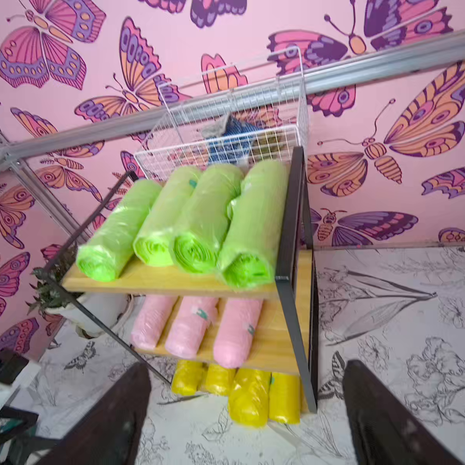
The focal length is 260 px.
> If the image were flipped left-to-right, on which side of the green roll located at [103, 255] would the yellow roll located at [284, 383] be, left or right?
Left
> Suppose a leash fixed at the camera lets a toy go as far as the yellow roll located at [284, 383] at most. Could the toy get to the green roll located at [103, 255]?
Yes
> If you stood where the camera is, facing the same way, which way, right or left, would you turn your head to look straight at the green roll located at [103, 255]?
Left
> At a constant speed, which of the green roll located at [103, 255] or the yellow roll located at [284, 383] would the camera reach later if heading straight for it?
The yellow roll
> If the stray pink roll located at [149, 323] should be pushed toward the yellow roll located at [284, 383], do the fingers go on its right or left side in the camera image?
Left
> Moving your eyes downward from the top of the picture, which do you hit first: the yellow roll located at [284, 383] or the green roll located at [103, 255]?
The green roll
